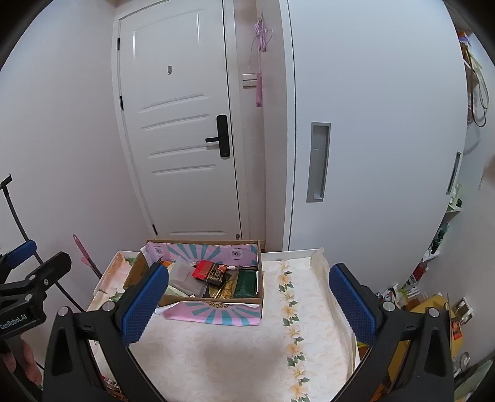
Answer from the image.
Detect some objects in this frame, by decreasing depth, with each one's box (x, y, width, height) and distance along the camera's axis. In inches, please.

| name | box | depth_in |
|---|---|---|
| black door handle | [205, 115, 25, 43] | 43.7 |
| white light switch | [242, 74, 15, 14] | 36.2 |
| white door | [119, 0, 122, 240] | 35.3 |
| dark green packet | [233, 269, 24, 29] | 17.6 |
| cardboard box | [123, 239, 141, 75] | 16.7 |

